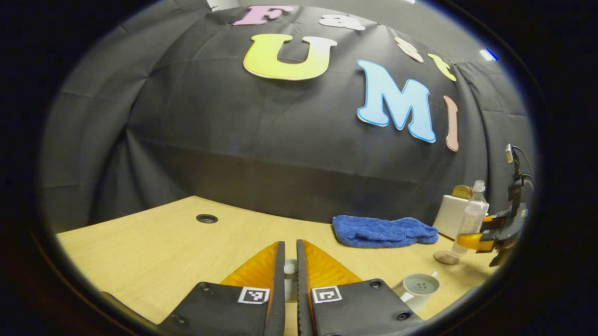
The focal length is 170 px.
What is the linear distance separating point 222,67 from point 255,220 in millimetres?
610

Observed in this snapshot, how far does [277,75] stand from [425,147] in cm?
62.4

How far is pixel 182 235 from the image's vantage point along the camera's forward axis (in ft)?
0.800

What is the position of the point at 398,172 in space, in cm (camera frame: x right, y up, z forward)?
(35.6, -1.6, 51.5)

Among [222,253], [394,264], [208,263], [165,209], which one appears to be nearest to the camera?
[208,263]

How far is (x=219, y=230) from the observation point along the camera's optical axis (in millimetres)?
318

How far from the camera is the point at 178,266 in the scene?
0.152 metres

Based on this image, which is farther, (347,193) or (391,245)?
(347,193)

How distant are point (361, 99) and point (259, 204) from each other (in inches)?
20.54

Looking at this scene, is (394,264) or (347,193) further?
(347,193)

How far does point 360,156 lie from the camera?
1.654 ft

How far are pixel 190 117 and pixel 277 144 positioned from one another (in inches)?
12.96

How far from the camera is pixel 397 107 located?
0.500 metres

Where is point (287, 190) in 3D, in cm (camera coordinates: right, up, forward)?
(-3.6, -7.9, 50.3)

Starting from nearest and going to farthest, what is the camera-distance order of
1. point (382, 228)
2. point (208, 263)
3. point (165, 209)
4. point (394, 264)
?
point (208, 263) < point (394, 264) < point (165, 209) < point (382, 228)

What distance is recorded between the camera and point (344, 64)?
48.9 centimetres

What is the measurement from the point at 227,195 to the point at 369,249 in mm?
459

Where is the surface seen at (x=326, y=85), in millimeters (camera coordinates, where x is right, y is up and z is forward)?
(97, 315, 488)

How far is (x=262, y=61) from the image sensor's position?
46.1 centimetres

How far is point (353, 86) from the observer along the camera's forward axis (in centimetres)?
49.2

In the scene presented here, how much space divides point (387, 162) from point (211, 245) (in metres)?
0.567

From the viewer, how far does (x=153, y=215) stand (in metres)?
0.270
